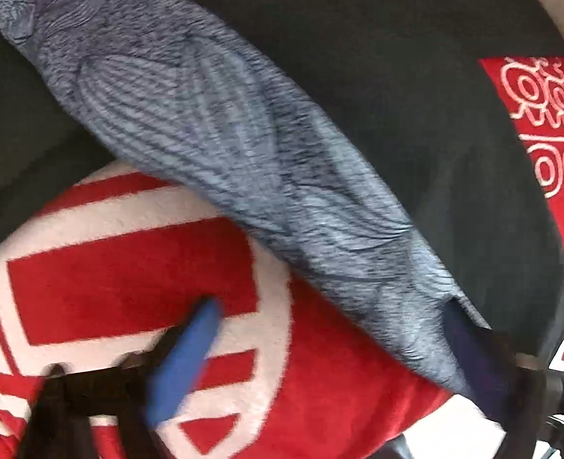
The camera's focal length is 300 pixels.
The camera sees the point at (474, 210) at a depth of 0.144 m.
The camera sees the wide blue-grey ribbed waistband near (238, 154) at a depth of 0.100 m.
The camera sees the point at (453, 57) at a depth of 0.149 m.
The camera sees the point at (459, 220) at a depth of 0.142 m.
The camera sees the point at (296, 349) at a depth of 0.148 m.
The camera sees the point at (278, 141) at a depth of 0.103 m.
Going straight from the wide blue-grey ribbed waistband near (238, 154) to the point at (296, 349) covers 0.102 m.
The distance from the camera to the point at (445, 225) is 0.139 m.
